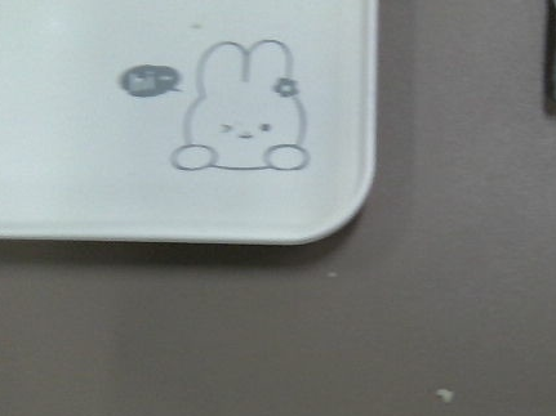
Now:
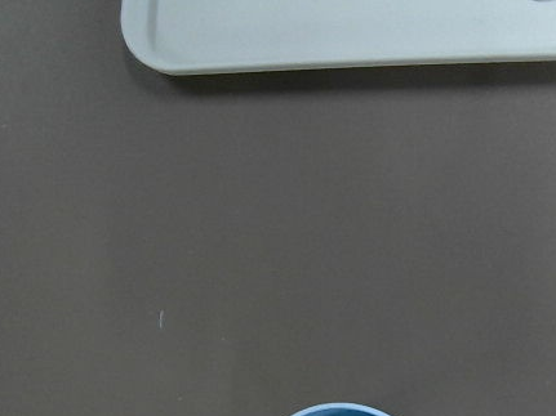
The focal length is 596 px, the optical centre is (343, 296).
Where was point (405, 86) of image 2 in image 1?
[29, 262]
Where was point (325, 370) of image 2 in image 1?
out of view
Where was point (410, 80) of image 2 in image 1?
[36, 255]
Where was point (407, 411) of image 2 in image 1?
out of view
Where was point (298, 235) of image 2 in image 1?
out of view
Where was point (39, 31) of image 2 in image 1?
out of view
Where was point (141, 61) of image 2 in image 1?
out of view
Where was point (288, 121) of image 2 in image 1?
out of view
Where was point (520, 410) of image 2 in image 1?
out of view
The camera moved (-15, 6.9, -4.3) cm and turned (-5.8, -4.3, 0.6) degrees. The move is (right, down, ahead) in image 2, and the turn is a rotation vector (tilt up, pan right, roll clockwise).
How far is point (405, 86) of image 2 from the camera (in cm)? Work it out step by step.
Match in image 1: (29, 262)
Lens distortion: small
Without the rotation = (29, 262) rotated by (5.8, 4.3, -0.6) degrees = (81, 206)
Parallax in x = 81 - 405 = -324 px
Pixels from centre = 81 - 343 = -262 px
Depth = (focal length * move right - pixels from centre * move ahead) / parallax = (596 * (-15) - (-262) * (-4.3)) / (-324) = (-8940 - 1126.6) / (-324) = -10066.6 / (-324) = 31.1 cm
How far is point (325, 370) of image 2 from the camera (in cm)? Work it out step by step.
Match in image 1: out of view, so can't triangulate
Depth by eye: about 30.4 cm
